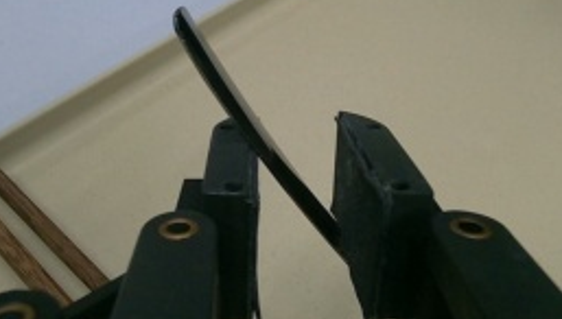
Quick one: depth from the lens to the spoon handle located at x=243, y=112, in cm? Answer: Somewhere near 8.8 cm.
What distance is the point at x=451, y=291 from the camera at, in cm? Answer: It's roughly 6.7 cm from the lens.
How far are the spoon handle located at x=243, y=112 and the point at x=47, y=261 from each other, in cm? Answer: Somewhere around 10.5 cm.
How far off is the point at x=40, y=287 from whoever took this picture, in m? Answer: It's 0.144 m away.
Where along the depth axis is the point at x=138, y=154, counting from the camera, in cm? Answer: Its depth is about 18.1 cm.
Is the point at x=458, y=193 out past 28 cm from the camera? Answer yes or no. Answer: no
